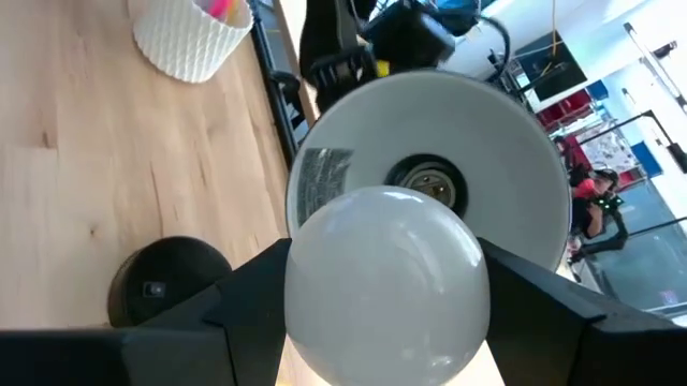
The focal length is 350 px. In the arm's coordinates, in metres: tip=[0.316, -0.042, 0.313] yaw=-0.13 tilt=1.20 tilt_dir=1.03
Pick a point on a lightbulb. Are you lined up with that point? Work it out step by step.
Lightbulb: pixel (383, 282)
Spot straight below the gripper: (84, 382)
Gap right in the image ≈ -0.017 m, after correcting for the viewing angle (in raw pixels, the point is right of the landing spot)
Gap up in the image ≈ -0.018 m, after correcting for the viewing angle (in raw pixels, the point is above the landing spot)
Image right, in the arm's axes = (cos(yaw), sin(yaw)) = (cos(-0.13), sin(-0.13)) = (0.992, -0.130)
Image up, in the arm's axes = (-sin(yaw), cos(yaw)) = (0.130, 0.992)
Move = gap right * image right + gap up * image up = -0.017 * (0.992, -0.130) + (-0.018) * (0.130, 0.992) = (-0.019, -0.016) m
Goal = tip + move = (0.316, -0.042) + (-0.019, -0.016) = (0.297, -0.058) m
Length of the move = sqrt((-0.019)^2 + (-0.016)^2) = 0.025 m
Lined up (within 0.02 m)? 0.025 >= 0.02, so no
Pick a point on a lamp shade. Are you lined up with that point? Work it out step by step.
Lamp shade: pixel (472, 134)
Spot straight below the gripper: (84, 382)
Gap right in the image ≈ 0.055 m
Gap up in the image ≈ 0.083 m
Image right, in the arm's axes = (cos(yaw), sin(yaw)) = (cos(-0.13), sin(-0.13)) = (0.992, -0.130)
Image up, in the arm's axes = (-sin(yaw), cos(yaw)) = (0.130, 0.992)
Move = gap right * image right + gap up * image up = 0.055 * (0.992, -0.130) + 0.083 * (0.130, 0.992) = (0.065, 0.075) m
Goal = tip + move = (0.316, -0.042) + (0.065, 0.075) = (0.381, 0.033) m
Length of the move = sqrt(0.065^2 + 0.075^2) = 0.099 m
Lined up (within 0.02 m)? 0.099 >= 0.02, so no
